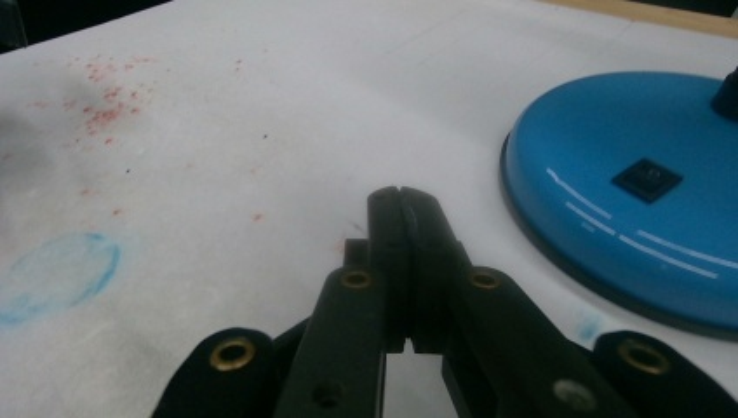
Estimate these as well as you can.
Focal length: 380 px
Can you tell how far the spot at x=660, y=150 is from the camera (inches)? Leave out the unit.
5.9
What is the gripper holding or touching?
Nothing, it looks empty
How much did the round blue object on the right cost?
I can't tell its price from the photo.
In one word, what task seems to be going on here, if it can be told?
Unclear
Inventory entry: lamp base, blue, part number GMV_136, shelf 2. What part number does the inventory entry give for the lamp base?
The part number given is GMV_136.
